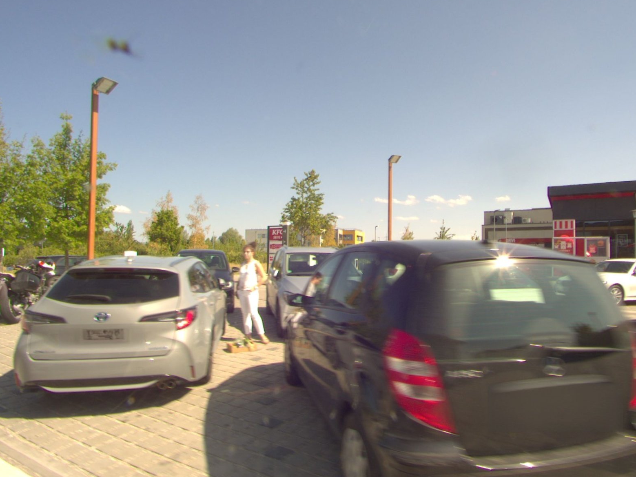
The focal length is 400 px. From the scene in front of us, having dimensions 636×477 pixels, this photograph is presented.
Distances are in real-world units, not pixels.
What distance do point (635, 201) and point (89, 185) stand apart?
3374cm

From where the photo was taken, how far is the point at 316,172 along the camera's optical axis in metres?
23.4

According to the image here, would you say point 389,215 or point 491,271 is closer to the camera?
point 491,271

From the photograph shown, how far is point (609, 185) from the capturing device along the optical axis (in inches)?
1093

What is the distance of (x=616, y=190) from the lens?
27.6 metres

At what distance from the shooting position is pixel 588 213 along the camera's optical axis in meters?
29.6

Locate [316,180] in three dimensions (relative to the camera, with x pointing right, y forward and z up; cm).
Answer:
(-7, 2309, 322)

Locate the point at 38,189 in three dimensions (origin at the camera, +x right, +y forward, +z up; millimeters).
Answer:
(-6927, 10292, 1162)

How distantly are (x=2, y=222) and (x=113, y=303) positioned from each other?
829 cm

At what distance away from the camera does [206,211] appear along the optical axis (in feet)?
175

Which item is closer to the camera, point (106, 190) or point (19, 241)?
point (19, 241)

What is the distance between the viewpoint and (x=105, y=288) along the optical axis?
13.3 ft

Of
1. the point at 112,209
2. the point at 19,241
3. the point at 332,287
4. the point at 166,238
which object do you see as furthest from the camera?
the point at 166,238

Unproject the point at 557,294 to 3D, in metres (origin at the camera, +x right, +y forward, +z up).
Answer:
(1.67, 2.70, -0.37)

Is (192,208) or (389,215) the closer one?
(389,215)

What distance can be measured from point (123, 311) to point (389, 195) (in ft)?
53.2

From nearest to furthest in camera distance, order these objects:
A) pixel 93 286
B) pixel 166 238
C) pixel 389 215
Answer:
pixel 93 286
pixel 389 215
pixel 166 238

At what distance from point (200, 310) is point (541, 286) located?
328 cm

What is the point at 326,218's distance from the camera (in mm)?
22733

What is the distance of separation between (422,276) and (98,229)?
11.9 meters

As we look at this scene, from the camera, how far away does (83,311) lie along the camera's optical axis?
3.68m

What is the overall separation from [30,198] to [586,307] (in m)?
11.9

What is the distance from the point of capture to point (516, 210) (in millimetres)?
66177
